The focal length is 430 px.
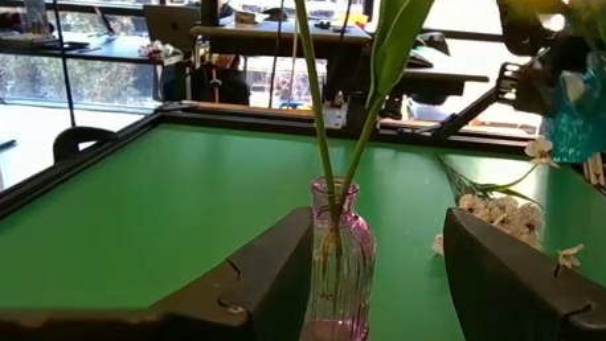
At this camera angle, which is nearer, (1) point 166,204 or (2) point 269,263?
(2) point 269,263

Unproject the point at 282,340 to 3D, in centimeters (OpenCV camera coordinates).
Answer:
(-0.3, 3.0, 7.8)

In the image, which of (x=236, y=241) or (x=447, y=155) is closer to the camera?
(x=236, y=241)

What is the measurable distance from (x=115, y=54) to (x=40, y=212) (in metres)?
1.61

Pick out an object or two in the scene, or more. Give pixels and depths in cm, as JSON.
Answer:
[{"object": "pink vase", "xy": [336, 286], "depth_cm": 24.3}]

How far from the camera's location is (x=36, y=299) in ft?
1.17

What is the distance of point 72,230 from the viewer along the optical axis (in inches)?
17.76

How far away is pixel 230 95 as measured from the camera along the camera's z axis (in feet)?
7.25

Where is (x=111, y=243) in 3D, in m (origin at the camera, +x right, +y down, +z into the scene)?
(-0.183, 0.070, 0.433)

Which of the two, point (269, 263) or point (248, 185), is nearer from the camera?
point (269, 263)

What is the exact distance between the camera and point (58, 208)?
0.49 m

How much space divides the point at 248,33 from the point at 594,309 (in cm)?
109.9

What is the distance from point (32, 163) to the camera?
2558 millimetres

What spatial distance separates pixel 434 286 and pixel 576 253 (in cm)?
18.9

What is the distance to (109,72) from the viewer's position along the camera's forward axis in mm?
3086

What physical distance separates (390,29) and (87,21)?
3.28 m

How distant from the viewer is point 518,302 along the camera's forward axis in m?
0.07

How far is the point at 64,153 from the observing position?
2.088 ft
